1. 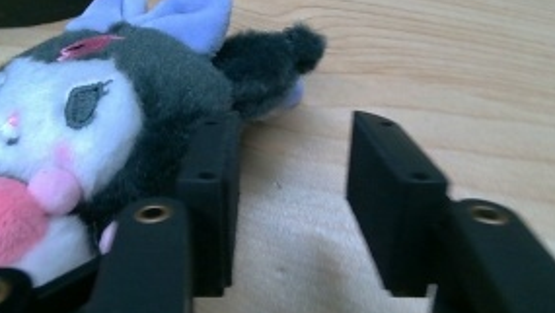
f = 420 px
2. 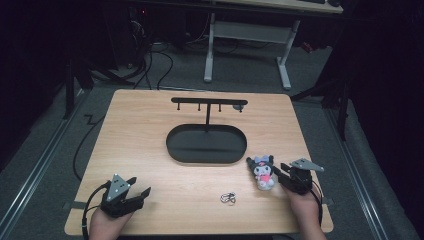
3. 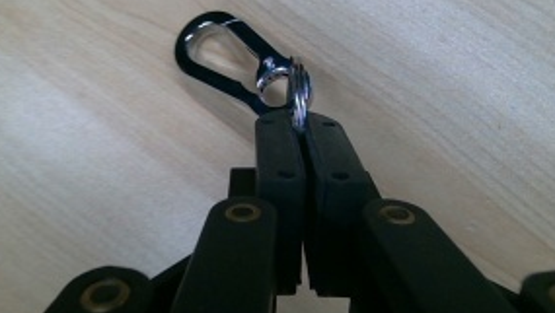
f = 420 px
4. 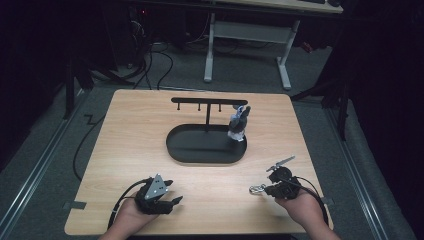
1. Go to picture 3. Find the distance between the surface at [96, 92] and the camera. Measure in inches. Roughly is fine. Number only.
5
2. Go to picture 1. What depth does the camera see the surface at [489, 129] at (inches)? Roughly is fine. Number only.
6
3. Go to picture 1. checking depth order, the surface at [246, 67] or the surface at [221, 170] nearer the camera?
surface at [221, 170]
